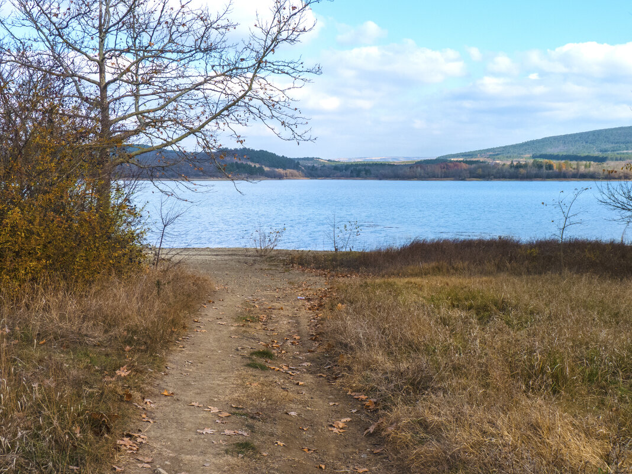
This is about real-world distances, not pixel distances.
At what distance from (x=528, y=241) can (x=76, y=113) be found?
23.0m

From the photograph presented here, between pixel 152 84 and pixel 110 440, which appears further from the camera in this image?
pixel 152 84

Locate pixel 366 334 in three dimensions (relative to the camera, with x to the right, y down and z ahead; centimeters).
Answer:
(90, 176, 814)

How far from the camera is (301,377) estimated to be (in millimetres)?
7555

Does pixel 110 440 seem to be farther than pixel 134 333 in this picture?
No

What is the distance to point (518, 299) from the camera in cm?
1017

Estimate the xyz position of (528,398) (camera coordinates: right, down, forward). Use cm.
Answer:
(258, 197, 550)

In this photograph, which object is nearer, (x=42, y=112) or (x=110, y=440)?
(x=110, y=440)

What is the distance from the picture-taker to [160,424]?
5.17 metres

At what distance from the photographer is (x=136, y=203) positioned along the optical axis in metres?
12.6

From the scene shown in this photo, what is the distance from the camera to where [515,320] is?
28.0 feet

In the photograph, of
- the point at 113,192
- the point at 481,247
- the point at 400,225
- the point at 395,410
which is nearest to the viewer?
the point at 395,410

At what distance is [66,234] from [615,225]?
57.3m

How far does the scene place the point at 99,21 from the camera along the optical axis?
11352 millimetres

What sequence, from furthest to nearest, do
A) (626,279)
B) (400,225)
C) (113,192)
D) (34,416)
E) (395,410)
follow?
(400,225) > (626,279) > (113,192) > (395,410) > (34,416)

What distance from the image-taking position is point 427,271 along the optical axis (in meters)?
17.9

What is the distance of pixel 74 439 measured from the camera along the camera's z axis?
164 inches

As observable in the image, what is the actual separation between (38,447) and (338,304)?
7790 millimetres

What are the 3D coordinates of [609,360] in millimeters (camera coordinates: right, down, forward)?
(4207, 1766, 6484)

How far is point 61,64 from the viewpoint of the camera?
1091 centimetres

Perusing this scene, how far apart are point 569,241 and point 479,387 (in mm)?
19082

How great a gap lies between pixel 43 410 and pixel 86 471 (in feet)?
2.74

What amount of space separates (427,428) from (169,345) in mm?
4845
